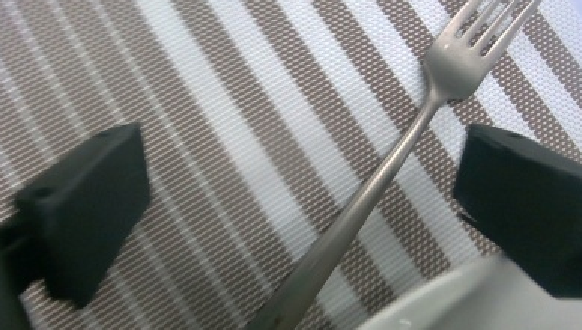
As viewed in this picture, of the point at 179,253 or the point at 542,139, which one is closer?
the point at 179,253

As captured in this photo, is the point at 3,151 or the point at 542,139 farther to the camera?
the point at 542,139

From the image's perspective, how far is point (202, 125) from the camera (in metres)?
0.11

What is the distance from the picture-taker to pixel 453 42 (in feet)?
0.42

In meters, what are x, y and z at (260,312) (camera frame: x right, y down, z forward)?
(-0.010, 0.047, 0.104)

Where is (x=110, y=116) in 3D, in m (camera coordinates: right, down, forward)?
(-0.062, -0.017, 0.110)

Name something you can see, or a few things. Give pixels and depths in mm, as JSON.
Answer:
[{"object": "brown-and-white striped placemat", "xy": [211, 137], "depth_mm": 113}, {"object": "silver fork", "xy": [384, 175], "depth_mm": 116}]

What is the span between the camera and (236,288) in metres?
0.11

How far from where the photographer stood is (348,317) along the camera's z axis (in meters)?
0.11

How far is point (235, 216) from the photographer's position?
0.11m

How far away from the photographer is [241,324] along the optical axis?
10.5 centimetres

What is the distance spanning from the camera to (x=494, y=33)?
0.13 metres

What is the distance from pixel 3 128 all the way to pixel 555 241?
158 millimetres

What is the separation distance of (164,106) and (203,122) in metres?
0.01

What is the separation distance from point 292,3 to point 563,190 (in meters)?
0.10

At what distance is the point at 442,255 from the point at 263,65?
9.3cm

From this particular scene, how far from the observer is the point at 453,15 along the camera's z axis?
131 millimetres
